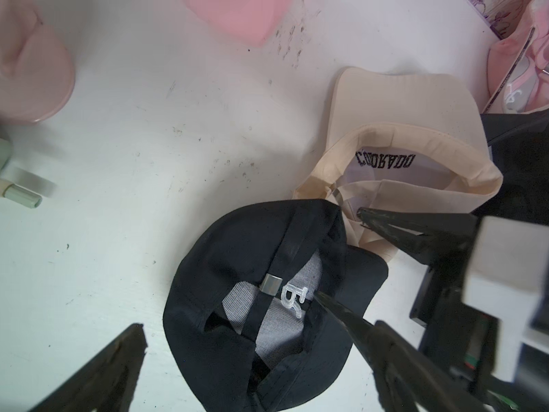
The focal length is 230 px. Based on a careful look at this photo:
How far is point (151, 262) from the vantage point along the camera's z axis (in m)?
0.22

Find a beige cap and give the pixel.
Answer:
(414, 117)

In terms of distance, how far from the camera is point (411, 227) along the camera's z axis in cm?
19.2

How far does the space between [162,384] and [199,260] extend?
0.468 feet

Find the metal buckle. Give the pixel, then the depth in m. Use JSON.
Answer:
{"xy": [270, 285], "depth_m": 0.213}

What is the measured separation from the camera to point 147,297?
0.22 m

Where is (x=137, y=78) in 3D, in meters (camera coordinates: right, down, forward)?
(-0.134, -0.116, 0.214)

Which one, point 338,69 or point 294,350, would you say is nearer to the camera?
point 294,350

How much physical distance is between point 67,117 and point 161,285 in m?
0.17

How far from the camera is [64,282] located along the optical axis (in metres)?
0.20

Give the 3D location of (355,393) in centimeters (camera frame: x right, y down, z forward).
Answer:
(10.8, 23.5, 32.1)

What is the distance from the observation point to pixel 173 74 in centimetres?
22.7

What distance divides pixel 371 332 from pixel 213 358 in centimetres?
15.9

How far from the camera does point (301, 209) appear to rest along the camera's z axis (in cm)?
20.0

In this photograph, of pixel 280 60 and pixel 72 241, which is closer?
pixel 72 241

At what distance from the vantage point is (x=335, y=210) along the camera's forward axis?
20.3 cm

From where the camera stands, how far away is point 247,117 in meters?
0.26

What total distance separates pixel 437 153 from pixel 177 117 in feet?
0.98

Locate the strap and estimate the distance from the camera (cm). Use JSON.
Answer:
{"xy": [289, 246], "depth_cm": 20.1}
